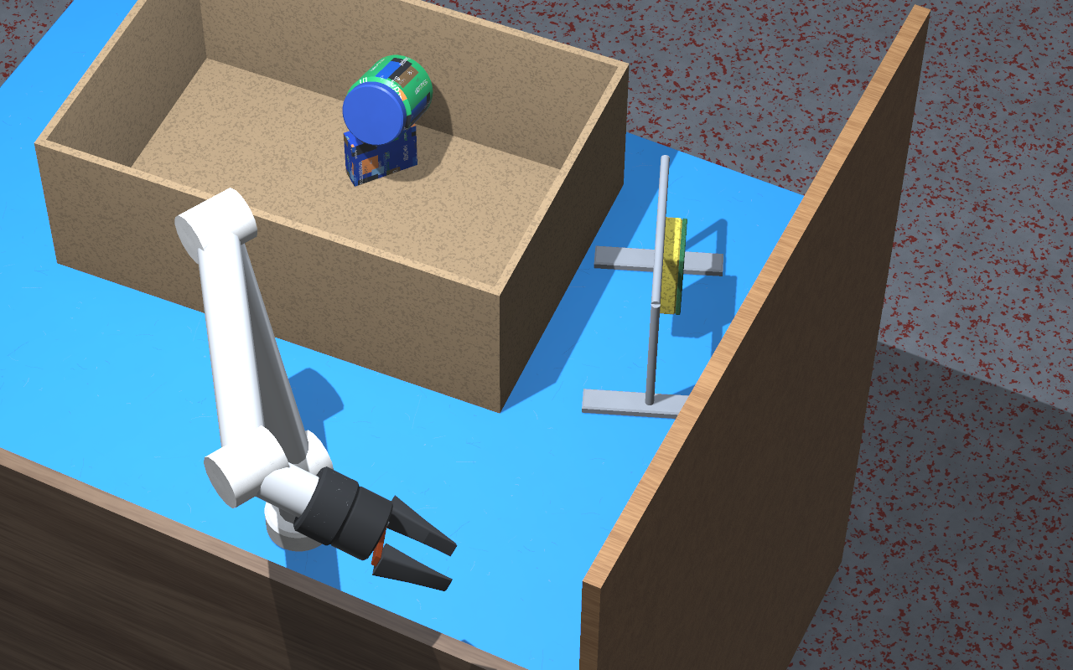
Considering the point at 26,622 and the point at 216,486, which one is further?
the point at 26,622

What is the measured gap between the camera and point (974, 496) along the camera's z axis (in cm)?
424.5

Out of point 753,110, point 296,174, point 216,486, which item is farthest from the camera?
point 753,110

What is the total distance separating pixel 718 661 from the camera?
11.556ft

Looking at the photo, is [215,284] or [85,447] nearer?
[215,284]

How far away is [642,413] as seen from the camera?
337.2 centimetres

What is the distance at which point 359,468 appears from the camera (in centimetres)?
332.8

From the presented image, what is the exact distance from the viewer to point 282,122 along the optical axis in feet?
12.050

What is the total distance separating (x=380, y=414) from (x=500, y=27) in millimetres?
504

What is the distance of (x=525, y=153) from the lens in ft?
11.908

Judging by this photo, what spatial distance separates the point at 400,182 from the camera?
360.8cm

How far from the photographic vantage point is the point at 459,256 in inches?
139.03

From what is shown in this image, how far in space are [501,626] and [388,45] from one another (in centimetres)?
81.0

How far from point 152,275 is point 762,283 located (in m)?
0.833

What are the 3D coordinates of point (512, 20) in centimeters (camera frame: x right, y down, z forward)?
(-4.1, -54.2, 487.1)

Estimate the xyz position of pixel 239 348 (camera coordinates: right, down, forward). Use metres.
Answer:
(-0.306, 0.014, 2.917)

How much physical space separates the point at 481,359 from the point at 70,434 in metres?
0.498
